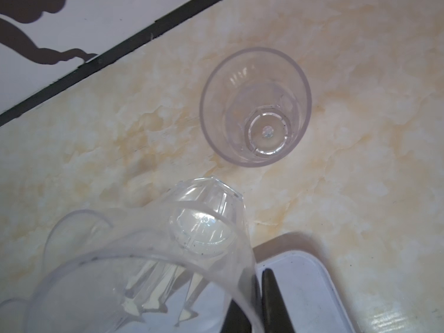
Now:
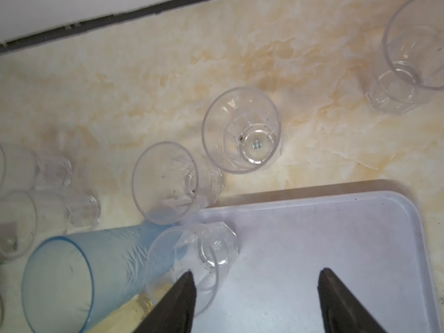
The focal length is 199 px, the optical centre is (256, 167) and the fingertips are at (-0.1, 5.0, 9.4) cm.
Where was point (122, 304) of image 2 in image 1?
out of view
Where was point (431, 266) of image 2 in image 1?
[353, 318]
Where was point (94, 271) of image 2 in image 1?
out of view
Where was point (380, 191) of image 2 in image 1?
[284, 252]
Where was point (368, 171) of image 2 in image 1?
[269, 229]
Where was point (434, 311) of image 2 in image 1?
out of view
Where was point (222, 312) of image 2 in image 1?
out of view
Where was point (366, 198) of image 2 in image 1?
[274, 261]
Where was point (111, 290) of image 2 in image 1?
out of view
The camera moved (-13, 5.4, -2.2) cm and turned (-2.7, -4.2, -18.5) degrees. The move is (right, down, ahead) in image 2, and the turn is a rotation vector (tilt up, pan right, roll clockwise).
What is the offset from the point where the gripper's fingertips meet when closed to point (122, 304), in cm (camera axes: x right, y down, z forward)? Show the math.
Match in image 1: out of view, so can't triangulate
Depth ≈ 19.4 cm
Right of the camera ≈ -13.0 cm
Down from the camera ≈ 12.6 cm
From the fingertips = (right, down, depth) - fingertips = (-13.0, 12.6, 19.4) - (-0.1, 5.0, 9.4) = (-12.9, 7.6, 10.0) cm
Between the fingers? no
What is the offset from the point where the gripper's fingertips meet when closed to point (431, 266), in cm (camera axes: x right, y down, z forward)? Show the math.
Match in image 1: (353, 318)
Lens distortion: small
Corrected for the turn = (353, 318) rotated by (2.7, 4.2, 18.5) degrees = (315, 333)
Parallax in x = 315 - 431 = -116 px
Pixels from centre = 315 - 256 = 59 px
Depth = (focal length · move right - pixels from centre · move ahead) / parallax = (199 · (-13) - 59 · (-2.2)) / (-116) = (-2587 - (-129.8)) / (-116) = -2457.2 / (-116) = 21.2 cm
Right of the camera ≈ 18.7 cm
Down from the camera ≈ 9.9 cm
From the fingertips = (right, down, depth) - fingertips = (18.7, 9.9, 21.2) - (-0.1, 5.0, 9.4) = (18.8, 4.9, 11.8) cm
Between the fingers? no
